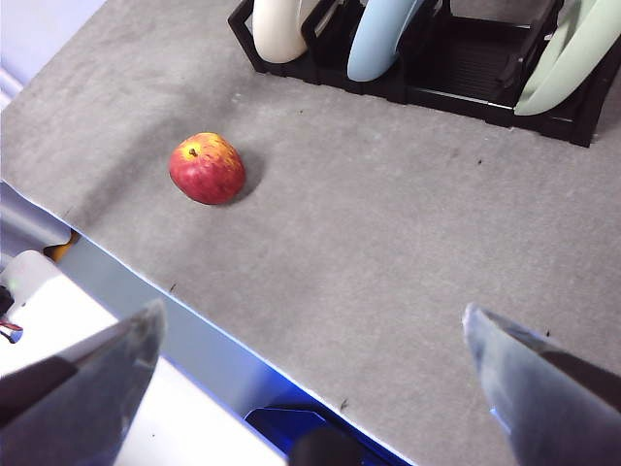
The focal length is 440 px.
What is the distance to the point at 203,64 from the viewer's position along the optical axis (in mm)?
626

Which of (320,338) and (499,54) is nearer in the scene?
(320,338)

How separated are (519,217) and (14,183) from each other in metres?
0.673

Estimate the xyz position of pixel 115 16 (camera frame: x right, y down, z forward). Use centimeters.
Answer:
(-35.8, -38.1, 77.6)

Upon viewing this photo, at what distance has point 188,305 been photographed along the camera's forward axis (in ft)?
1.448

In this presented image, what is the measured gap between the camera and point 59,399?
3.29 inches

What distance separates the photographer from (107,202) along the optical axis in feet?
1.811

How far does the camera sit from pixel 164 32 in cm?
69.9

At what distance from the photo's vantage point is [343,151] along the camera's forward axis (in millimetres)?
468

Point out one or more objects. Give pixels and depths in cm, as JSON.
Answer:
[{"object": "apple", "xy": [206, 167], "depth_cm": 43.9}]

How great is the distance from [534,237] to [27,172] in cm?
67.1

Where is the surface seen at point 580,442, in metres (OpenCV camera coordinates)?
(0.052, 0.042, 0.087)

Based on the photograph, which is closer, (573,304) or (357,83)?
(573,304)

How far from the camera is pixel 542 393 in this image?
0.320ft

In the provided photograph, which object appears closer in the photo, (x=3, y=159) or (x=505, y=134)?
(x=505, y=134)

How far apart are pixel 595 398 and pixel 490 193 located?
1.088 feet

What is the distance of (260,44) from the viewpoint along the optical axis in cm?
47.9

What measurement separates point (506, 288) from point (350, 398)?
0.499 ft
